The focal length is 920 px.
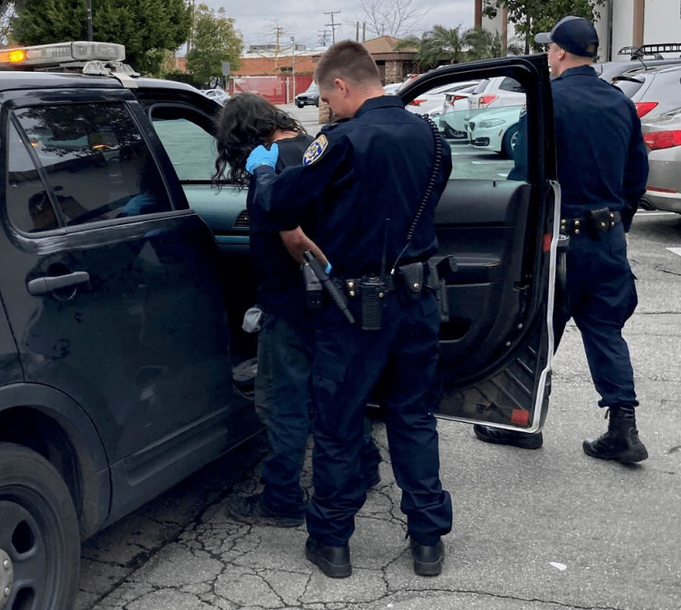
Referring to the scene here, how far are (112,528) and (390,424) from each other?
1189mm

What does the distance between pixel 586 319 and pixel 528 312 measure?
59cm

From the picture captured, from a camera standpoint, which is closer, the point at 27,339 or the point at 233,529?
the point at 27,339

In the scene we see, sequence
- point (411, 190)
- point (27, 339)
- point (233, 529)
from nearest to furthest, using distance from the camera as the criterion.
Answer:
point (27, 339) → point (411, 190) → point (233, 529)

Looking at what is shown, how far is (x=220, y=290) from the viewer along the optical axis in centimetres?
339

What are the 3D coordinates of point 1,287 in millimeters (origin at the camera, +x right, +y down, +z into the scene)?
(-892, -47, 2431)

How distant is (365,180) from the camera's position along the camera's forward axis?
292cm

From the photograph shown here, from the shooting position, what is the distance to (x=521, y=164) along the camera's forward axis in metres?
3.84

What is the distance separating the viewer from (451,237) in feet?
12.6

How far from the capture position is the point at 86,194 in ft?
9.51

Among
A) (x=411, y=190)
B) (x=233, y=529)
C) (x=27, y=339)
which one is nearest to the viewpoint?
(x=27, y=339)

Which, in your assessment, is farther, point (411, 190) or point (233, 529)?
point (233, 529)

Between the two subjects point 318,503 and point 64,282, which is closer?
point 64,282

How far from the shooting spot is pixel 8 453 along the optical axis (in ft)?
8.05

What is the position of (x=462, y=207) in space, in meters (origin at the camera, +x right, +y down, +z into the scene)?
(0.50, -0.41, 3.82)

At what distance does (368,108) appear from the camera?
302 cm

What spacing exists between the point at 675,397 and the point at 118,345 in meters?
3.43

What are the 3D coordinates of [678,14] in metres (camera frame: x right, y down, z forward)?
(9.35, -8.03, 25.52)

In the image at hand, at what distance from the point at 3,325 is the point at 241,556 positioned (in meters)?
1.37

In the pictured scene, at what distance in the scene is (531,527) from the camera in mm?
3583

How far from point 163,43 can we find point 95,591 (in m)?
38.6

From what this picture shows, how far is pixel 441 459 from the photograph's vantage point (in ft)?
14.0

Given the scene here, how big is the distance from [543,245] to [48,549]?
210 cm
